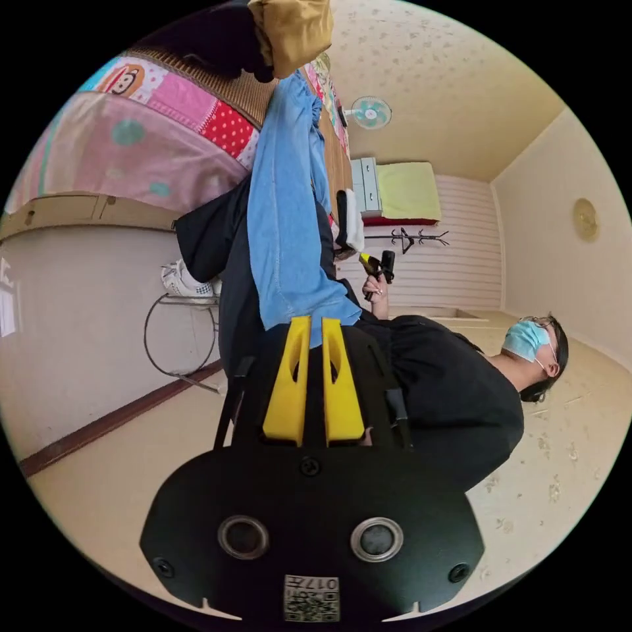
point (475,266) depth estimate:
2.47 metres
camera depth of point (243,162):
0.30 metres
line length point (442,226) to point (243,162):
3.31 metres
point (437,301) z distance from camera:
2.81 metres
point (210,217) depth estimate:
0.39 metres
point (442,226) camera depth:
2.45 metres
